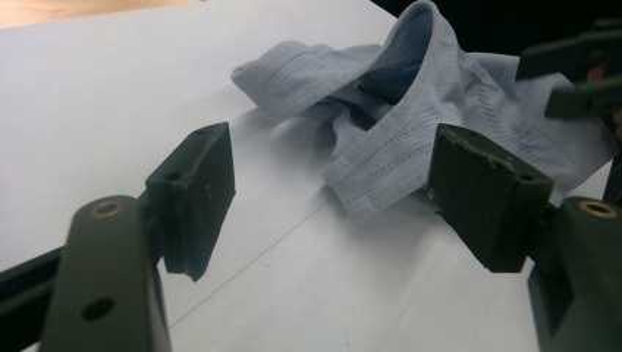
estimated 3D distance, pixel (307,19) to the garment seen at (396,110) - 0.292 m
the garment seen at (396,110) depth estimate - 0.211 m
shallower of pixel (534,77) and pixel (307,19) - pixel (534,77)
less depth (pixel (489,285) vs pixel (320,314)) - pixel (320,314)
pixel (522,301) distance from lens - 0.252 m
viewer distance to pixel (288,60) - 0.242 m
